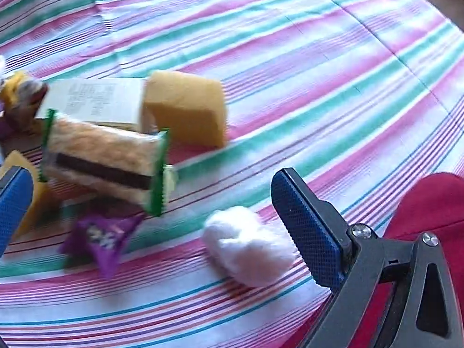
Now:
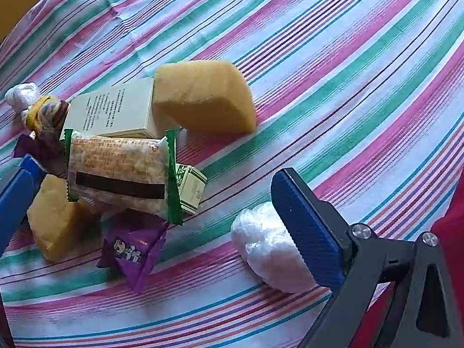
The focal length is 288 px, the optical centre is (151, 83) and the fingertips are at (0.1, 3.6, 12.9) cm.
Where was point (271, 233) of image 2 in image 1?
[243, 232]
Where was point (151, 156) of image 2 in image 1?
[144, 149]
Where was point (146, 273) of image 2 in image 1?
[116, 261]
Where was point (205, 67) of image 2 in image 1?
[198, 80]
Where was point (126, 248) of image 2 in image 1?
[101, 234]
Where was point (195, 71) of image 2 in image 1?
[189, 82]
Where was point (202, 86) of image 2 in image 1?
[195, 96]
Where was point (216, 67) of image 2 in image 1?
[209, 82]
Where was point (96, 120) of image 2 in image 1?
[81, 107]
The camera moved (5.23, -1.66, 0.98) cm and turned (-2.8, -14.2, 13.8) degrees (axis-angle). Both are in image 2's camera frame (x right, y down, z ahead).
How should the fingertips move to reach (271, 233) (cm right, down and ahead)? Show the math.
Match in image 1: (243, 232)
Lens distortion: large, but it mostly cancels out here
Without the rotation = (243, 232) rotated by (2.8, 14.2, -13.8) degrees = (363, 196)
Disparity in x = 363 - 271 = 92 px
Pixels from centre = 363 - 151 = 212 px
Depth = (focal length × move right - pixels from centre × move ahead) / disparity = (288 × 5.23 - 212 × 0.98) / 92 = (1506.24 - 207.76) / 92 = 1298.48 / 92 = 14.1 cm
Right of the camera ≈ 7.0 cm
Down from the camera ≈ 8.8 cm
From the fingertips = (right, down, depth) - fingertips = (7.0, 8.8, 14.1) - (0.1, 3.6, 12.9) = (6.9, 5.2, 1.2) cm
Between the fingers? no
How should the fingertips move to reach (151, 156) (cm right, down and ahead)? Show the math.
Match in image 1: (144, 149)
Lens distortion: small
Without the rotation = (144, 149) rotated by (2.8, 14.2, -13.8) degrees = (230, 127)
Disparity in x = 230 - 151 = 79 px
Pixels from centre = 230 - 151 = 79 px
Depth = (focal length × move right - pixels from centre × move ahead) / disparity = (288 × 5.23 - 79 × 0.98) / 79 = (1506.24 - 77.42) / 79 = 1428.82 / 79 = 18.1 cm
Right of the camera = (x - centre x) × depth / focal length = (151 - 151) × 18.1 / 288 = 0.0 cm
Down from the camera = (y - centre y) × depth / focal length = (156 - 83) × 18.1 / 288 = 4.6 cm
From the fingertips = (right, down, depth) - fingertips = (0.0, 4.6, 18.1) - (0.1, 3.6, 12.9) = (-0.1, 1.0, 5.2) cm
Between the fingers? no
